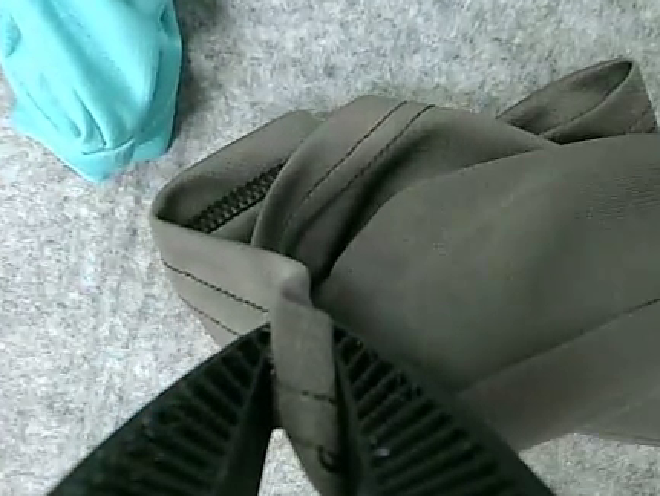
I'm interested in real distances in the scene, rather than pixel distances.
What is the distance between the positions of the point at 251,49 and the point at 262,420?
12.3 centimetres

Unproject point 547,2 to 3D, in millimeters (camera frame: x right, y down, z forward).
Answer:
(63, -71, 198)

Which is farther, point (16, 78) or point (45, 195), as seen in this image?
point (45, 195)

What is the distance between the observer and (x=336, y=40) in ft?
0.661

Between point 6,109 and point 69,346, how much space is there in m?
0.079

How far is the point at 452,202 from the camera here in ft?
0.548

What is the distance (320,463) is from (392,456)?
26 millimetres

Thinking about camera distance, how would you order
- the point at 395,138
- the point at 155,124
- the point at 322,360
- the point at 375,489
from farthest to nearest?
1. the point at 155,124
2. the point at 395,138
3. the point at 322,360
4. the point at 375,489

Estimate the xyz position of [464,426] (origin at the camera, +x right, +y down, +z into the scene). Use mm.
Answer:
(19, 25, 100)

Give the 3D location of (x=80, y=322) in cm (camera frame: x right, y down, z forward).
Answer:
(-8.2, 2.4, 23.1)

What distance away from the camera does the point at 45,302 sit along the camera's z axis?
22.9 centimetres

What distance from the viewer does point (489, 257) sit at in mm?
164

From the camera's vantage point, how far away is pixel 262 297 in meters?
0.155

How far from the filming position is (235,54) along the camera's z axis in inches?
7.97

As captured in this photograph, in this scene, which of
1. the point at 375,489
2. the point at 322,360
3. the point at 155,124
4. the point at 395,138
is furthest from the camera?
the point at 155,124

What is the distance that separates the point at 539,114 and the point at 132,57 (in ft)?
0.370

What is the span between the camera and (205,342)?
0.233 meters

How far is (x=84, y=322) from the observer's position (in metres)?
0.231

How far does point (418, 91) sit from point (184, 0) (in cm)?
7.2

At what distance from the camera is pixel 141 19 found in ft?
0.554

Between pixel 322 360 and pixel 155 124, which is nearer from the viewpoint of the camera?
pixel 322 360

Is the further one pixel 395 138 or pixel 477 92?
pixel 477 92

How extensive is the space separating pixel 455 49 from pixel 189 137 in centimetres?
8.4
